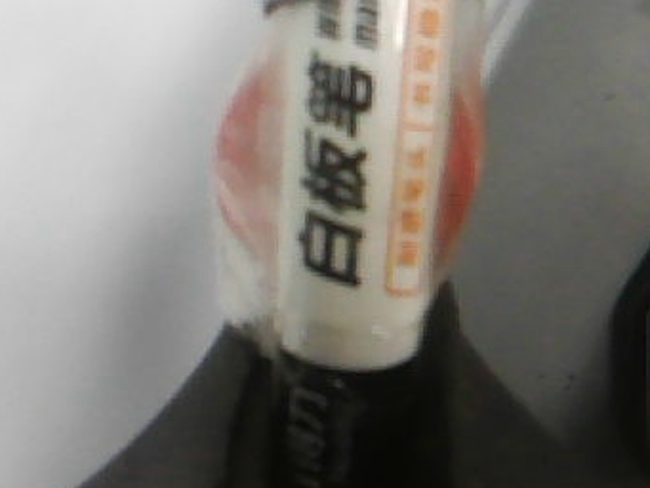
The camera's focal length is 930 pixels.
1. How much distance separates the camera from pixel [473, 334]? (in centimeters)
106.6 centimeters or so.
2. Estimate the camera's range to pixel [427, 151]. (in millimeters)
Estimated at 88 millimeters.
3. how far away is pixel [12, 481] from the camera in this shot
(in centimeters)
That's 33.2 centimeters.
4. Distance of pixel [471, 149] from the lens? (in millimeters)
Looks like 97 millimeters.
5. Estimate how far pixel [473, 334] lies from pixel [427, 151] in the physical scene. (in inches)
It's about 39.3 inches.
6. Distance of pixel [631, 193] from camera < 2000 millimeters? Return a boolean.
True
